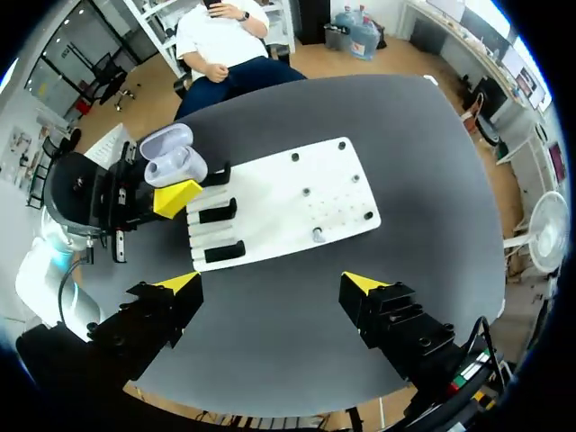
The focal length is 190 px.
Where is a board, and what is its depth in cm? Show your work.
Position in the image: (278, 190)
Edges: (264, 157), (290, 253)
Size in the image = sqrt((290 - 264)^2 + (253 - 157)^2) = 99 px
True size ≈ 15.7 cm
Depth = focal length * true size / size in the image = 190 * 15.7 / 99 = 30.1 cm
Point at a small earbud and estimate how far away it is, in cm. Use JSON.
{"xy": [317, 236], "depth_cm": 23.6}
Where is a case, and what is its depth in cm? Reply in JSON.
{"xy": [171, 158], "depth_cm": 12.5}
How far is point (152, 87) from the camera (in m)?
1.666
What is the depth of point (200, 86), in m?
0.703
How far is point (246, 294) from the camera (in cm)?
26.4
